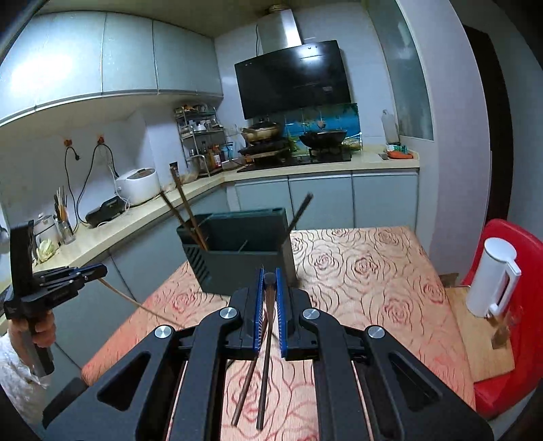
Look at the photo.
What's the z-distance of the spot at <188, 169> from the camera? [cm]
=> The spot at <188, 169> sits about 152.8 centimeters away.
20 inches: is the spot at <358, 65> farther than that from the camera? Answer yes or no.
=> yes
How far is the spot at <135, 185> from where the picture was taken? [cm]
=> That's 103.7 centimeters.
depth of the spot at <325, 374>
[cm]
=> 4.6 centimeters.
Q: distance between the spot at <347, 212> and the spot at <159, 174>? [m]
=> Straight line: 1.245 meters.
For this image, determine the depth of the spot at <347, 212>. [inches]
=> About 44.8 inches.
